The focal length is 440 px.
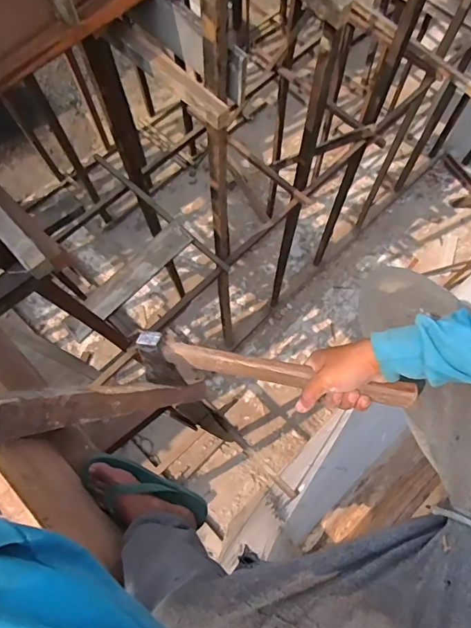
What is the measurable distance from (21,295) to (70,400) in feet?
2.54

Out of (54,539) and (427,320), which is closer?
(54,539)

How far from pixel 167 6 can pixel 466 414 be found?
4.253 feet

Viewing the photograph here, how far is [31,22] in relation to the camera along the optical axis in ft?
3.56

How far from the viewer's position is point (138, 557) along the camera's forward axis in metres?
0.60

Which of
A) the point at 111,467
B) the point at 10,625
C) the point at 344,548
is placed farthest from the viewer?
the point at 111,467

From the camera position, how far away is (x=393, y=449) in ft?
2.85

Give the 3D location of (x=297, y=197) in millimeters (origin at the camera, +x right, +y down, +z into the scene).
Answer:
(329, -601, 2296)

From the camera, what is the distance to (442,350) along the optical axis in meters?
0.42

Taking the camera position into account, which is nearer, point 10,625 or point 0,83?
point 10,625

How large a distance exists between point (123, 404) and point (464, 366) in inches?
14.60

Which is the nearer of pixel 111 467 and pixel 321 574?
pixel 321 574

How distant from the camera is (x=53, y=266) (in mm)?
1009

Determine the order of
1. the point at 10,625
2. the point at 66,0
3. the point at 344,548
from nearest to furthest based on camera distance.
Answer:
the point at 10,625 < the point at 344,548 < the point at 66,0

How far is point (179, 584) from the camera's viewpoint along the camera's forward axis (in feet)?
1.67

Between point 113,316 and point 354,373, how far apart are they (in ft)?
5.99

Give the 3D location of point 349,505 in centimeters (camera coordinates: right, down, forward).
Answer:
(23.2, 39.0, 85.4)

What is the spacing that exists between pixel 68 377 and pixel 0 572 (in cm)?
237.9

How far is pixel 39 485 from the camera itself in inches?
28.12

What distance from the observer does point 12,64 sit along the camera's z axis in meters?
1.12

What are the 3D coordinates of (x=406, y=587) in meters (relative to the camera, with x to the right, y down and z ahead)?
(0.171, 0.275, 0.413)

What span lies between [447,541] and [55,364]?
227.5 cm

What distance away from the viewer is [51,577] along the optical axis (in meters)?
0.25
